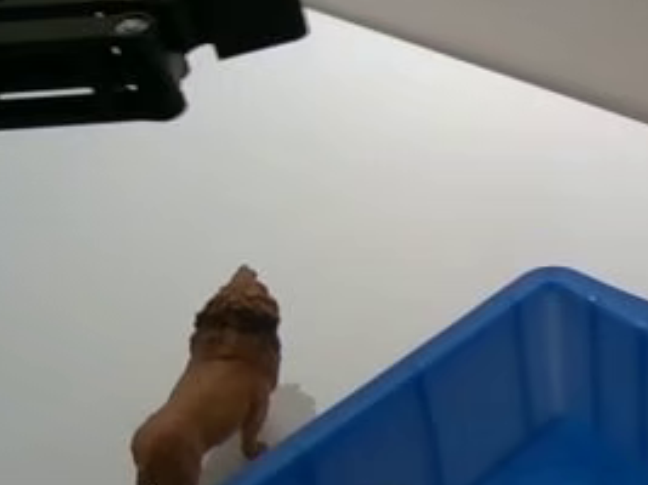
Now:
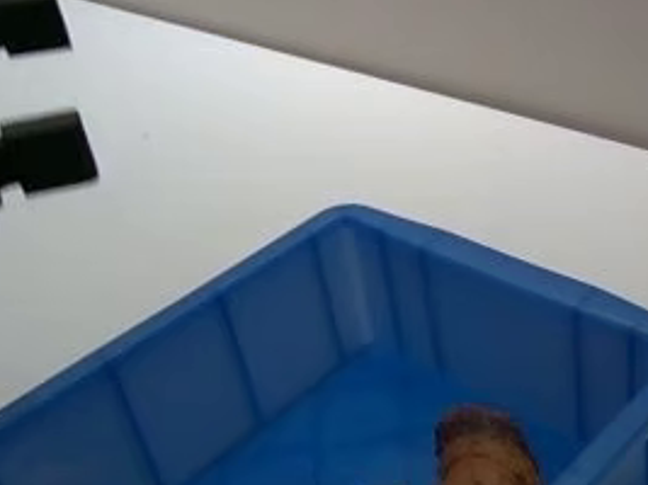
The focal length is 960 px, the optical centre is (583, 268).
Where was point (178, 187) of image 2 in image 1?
[339, 203]
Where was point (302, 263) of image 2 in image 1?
[502, 330]
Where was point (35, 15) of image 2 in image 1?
moved
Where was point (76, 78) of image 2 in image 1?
[232, 70]
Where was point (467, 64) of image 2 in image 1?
[646, 81]
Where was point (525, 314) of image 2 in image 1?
out of view
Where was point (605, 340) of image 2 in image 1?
out of view
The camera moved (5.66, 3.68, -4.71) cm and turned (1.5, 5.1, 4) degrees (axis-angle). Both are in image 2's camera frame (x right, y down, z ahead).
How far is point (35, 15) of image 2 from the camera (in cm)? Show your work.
Match in image 1: it moved, so can't triangulate
Depth by eye ~ 29.0 cm
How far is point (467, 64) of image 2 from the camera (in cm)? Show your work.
Match in image 1: (646, 81)
Lens distortion: small
Without the rotation = (646, 81) rotated by (-1.5, -5.1, -4) degrees = (548, 106)
Parallax in x = 548 - 467 = 81 px
Pixels from centre = 548 - 583 = -35 px
Depth = (focal length * move right - pixels from centre * move ahead) / parallax = (960 * 5.66 - (-35) * (-4.71)) / 81 = (5433.6 - 164.85) / 81 = 5268.75 / 81 = 65.0 cm
